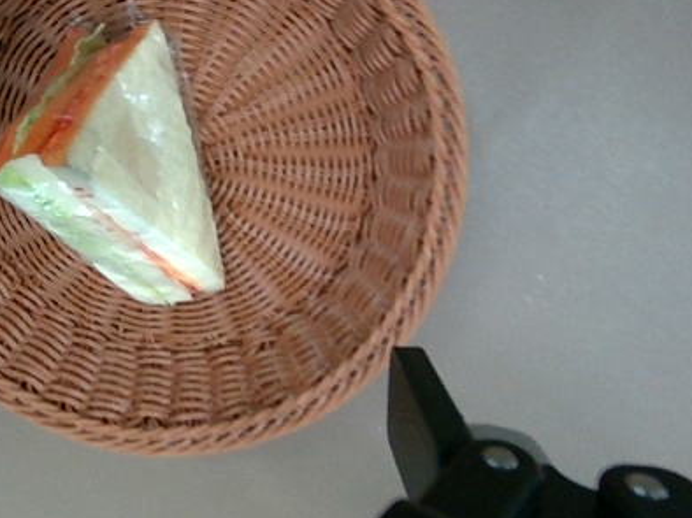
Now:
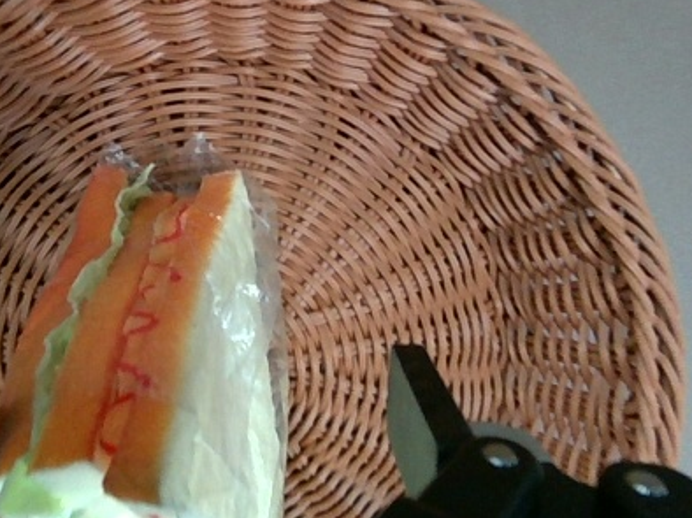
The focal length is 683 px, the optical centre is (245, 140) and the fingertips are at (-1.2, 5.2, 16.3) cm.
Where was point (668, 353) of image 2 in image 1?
[451, 110]
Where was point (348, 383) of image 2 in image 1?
[255, 162]
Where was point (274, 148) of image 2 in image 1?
[188, 6]
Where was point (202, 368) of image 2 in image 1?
[106, 117]
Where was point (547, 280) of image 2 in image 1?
[383, 76]
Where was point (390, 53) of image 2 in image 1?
out of view
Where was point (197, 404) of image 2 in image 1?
[99, 132]
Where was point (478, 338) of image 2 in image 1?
[349, 127]
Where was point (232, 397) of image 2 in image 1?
[143, 148]
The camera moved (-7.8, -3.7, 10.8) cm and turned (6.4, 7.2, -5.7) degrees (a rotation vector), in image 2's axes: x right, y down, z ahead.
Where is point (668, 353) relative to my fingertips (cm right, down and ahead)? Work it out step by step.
Same point in image 1: (451, 110)
Lens distortion: small
Corrected for the turn = (451, 110) rotated by (-6.4, -7.2, 5.7) degrees = (359, 202)
Shift in x = 359 - 668 = -309 px
Pixels from centre = 359 - 245 = 114 px
Depth = (focal length · move right - pixels from centre · move ahead) / shift = (683 · (-7.8) - 114 · 10.8) / (-309) = (-5327.4 - 1231.2) / (-309) = -6558.6 / (-309) = 21.2 cm
Right of the camera ≈ 13.3 cm
Down from the camera ≈ 6.7 cm
From the fingertips = (right, down, depth) - fingertips = (13.3, 6.7, 21.2) - (-1.2, 5.2, 16.3) = (14.5, 1.5, 4.9) cm
Between the fingers? no
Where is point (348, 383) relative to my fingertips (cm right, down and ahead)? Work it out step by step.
Same point in image 1: (255, 162)
Lens distortion: small
Corrected for the turn = (255, 162) rotated by (-6.4, -7.2, 5.7) degrees = (162, 236)
Shift in x = 162 - 348 = -186 px
Pixels from centre = 162 - 245 = -83 px
Depth = (focal length · move right - pixels from centre · move ahead) / shift = (683 · (-7.8) - (-83) · 10.8) / (-186) = (-5327.4 - (-896.4)) / (-186) = -4431 / (-186) = 23.8 cm
Right of the camera = (x - centre x) · depth / focal length = (348 - 245) · 23.8 / 683 = 3.6 cm
Down from the camera = (y - centre y) · depth / focal length = (383 - 140) · 23.8 / 683 = 8.5 cm
From the fingertips = (right, down, depth) - fingertips = (3.6, 8.5, 23.8) - (-1.2, 5.2, 16.3) = (4.8, 3.3, 7.5) cm
Between the fingers? no
